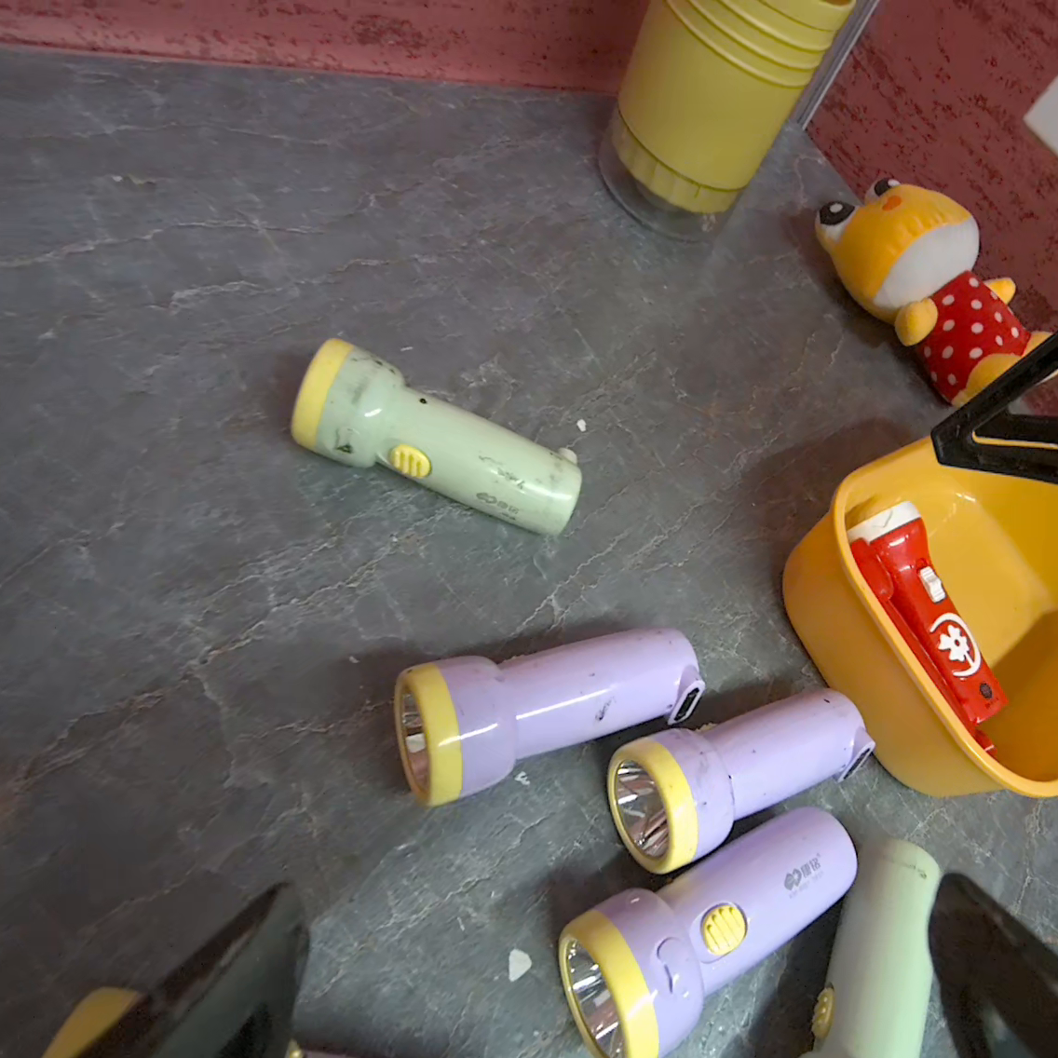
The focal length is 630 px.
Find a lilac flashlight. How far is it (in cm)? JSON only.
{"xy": [653, 948], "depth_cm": 19.9}
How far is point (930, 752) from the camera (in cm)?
28.5
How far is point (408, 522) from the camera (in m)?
0.283
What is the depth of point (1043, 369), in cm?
22.1
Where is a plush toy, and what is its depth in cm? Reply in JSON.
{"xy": [901, 246], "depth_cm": 47.2}
